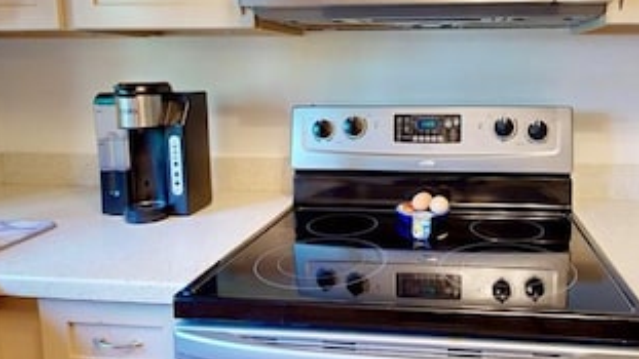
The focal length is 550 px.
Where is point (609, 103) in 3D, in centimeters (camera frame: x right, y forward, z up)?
(79, 136, 20)

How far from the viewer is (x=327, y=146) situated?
1.42m

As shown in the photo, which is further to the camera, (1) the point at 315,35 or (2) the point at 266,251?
(1) the point at 315,35

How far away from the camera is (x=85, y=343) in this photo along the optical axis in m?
1.12

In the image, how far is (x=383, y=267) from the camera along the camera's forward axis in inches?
41.9

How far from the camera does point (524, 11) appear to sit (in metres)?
1.08

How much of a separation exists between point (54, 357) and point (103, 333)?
0.12 m

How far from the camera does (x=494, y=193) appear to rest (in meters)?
1.32

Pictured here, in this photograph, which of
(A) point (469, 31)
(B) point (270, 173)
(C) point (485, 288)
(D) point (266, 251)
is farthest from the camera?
(B) point (270, 173)

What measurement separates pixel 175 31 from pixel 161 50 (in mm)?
204

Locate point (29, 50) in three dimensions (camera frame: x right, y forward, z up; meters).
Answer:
(-0.87, 1.83, 0.41)

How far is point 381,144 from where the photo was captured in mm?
1375

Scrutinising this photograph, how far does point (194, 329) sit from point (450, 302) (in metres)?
0.42

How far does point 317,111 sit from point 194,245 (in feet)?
1.45

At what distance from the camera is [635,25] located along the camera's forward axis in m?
1.09

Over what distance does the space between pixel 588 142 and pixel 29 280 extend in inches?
51.3

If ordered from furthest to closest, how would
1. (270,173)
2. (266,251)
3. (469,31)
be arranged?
(270,173)
(469,31)
(266,251)

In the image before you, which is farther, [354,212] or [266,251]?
[354,212]

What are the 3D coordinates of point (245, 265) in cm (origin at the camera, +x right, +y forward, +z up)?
(-13, 110, -16)

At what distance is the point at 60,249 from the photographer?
1.23m

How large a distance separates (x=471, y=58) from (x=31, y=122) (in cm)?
138

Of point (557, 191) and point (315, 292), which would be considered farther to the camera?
point (557, 191)

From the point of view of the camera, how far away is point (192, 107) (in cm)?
143
